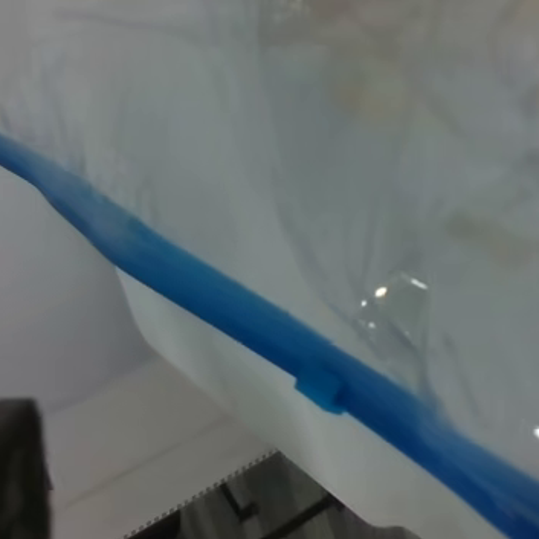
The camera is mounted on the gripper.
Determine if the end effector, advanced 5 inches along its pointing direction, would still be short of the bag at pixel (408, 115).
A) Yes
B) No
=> A
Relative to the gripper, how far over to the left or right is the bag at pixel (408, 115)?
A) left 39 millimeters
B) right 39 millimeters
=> B
